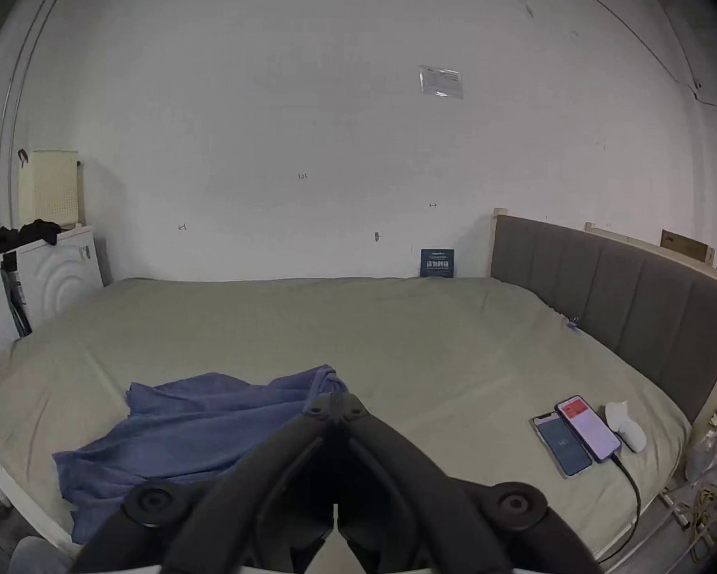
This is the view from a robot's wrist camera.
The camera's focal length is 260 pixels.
measured depth of the point at (440, 106):
103.2 cm
the point at (199, 458) range from camera:
26.0 cm
the point at (223, 285) z distance from camera:
106.8 cm
